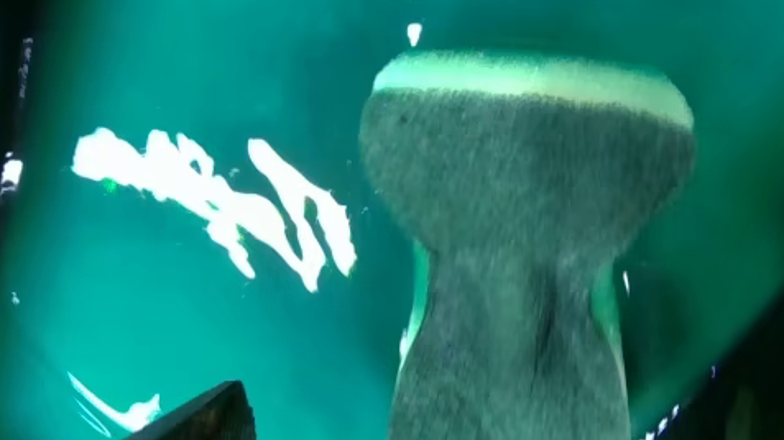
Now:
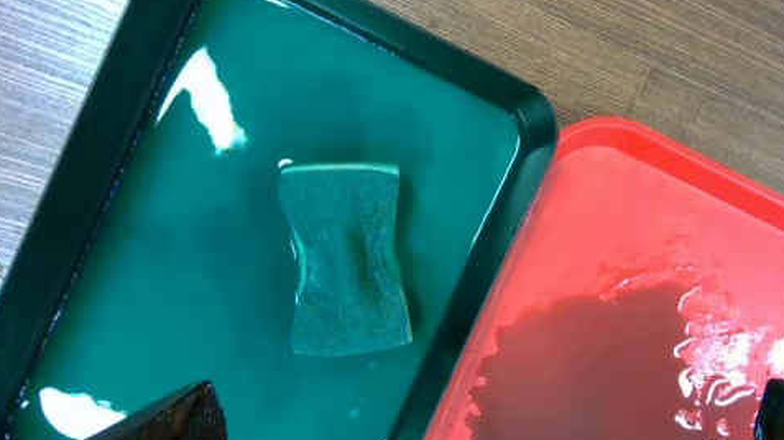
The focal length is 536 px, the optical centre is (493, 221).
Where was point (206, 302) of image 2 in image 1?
[242, 317]
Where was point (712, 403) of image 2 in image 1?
out of view
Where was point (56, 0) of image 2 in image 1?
out of view
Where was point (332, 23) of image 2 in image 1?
out of view
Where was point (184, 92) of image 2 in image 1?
out of view
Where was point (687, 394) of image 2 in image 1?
out of view
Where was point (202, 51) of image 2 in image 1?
out of view
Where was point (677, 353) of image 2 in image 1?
out of view
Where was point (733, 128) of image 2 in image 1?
out of view
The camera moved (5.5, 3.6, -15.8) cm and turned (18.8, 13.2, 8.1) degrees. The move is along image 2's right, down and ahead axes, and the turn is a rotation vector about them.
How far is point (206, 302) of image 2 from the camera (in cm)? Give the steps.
In image 1: (242, 317)
Lens distortion: small
Without the rotation = (242, 317) rotated by (-18.8, -13.2, -8.1) degrees = (50, 613)
Disparity in y = 613 - 302 = 311 px
Pixels from centre = 613 - 221 = 392 px
Depth = (focal length * move down - pixels from centre * move ahead) / disparity = (536 * 3.6 - 392 * (-15.8)) / 311 = (1929.6 - (-6193.6)) / 311 = 8123.2 / 311 = 26.1 cm
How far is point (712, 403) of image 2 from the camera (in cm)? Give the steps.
In image 1: out of view, so can't triangulate
Depth ≈ 32.2 cm
